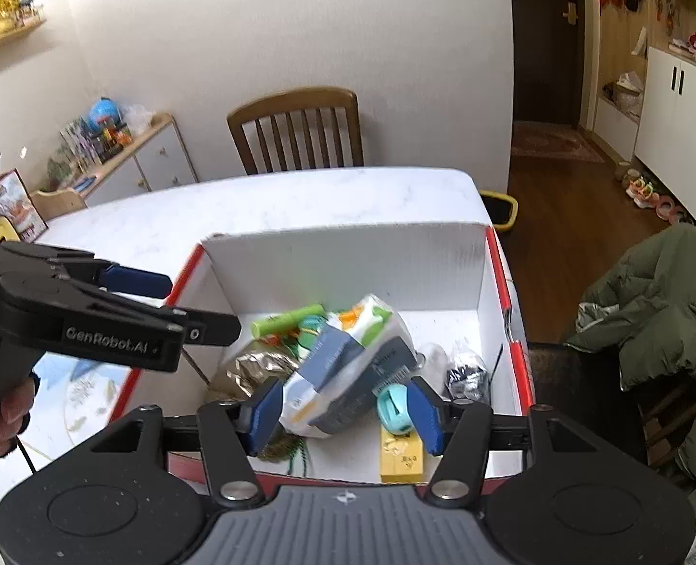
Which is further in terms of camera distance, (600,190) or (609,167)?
(609,167)

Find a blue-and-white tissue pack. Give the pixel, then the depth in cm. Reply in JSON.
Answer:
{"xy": [343, 362], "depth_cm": 23.5}

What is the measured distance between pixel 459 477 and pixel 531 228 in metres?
1.81

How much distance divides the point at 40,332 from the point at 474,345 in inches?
13.24

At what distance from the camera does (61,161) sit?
91.1 cm

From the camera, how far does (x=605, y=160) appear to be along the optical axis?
203.0cm

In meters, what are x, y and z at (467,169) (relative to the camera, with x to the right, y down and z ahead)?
(0.462, -0.444, 1.299)

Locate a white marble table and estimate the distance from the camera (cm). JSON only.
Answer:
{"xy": [300, 199], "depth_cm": 57.8}

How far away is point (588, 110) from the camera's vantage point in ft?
7.08

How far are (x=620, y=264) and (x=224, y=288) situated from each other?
0.67 m

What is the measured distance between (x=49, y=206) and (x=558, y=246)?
2023 millimetres

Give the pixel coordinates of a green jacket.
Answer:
(671, 305)

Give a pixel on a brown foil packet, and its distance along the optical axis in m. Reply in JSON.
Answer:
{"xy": [248, 370], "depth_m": 0.288}

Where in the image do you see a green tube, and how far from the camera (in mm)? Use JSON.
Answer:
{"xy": [286, 320], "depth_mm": 345}

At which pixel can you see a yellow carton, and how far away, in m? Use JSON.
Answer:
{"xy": [401, 458], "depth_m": 0.233}

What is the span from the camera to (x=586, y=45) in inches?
73.67

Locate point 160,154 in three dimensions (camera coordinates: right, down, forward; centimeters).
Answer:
(-70.5, -49.3, 116.8)

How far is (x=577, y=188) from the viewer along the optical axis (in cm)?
181.3

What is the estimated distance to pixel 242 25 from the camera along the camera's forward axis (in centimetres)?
97.1

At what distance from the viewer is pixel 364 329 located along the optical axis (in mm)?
235

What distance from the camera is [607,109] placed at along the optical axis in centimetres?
193.7

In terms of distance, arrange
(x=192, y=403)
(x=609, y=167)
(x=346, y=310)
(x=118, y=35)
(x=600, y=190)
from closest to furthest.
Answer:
(x=192, y=403), (x=346, y=310), (x=118, y=35), (x=600, y=190), (x=609, y=167)

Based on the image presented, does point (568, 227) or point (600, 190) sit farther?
point (600, 190)
